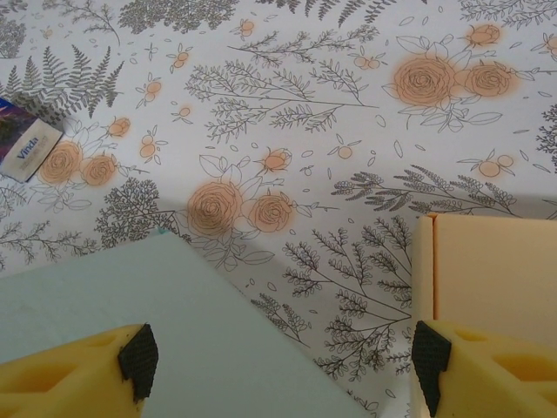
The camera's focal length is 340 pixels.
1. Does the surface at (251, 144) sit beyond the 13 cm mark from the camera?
Yes
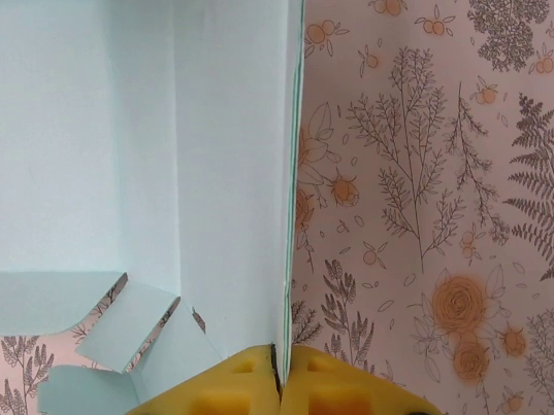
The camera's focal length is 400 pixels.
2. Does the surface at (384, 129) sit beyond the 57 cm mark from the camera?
No
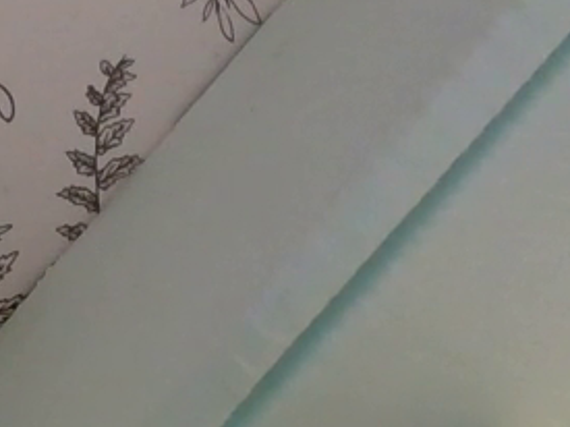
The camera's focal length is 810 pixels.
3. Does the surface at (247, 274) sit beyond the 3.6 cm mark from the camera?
Yes
